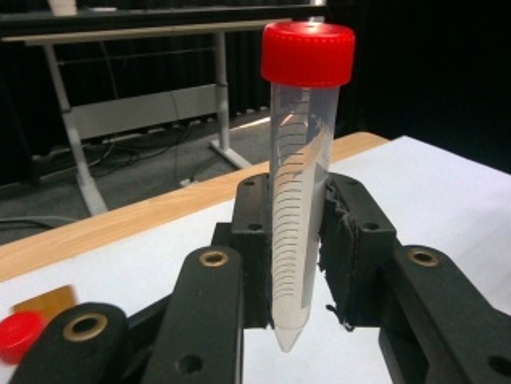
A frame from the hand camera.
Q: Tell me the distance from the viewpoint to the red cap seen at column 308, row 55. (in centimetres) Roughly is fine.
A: 7 cm
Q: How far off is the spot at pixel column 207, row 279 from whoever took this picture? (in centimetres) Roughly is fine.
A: 6 cm
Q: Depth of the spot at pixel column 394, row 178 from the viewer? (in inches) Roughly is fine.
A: 21 in
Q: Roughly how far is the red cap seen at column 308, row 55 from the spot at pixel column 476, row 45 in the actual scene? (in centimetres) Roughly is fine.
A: 111 cm
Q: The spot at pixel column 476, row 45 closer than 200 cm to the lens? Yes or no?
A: yes
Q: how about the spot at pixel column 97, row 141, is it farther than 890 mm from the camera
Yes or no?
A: yes
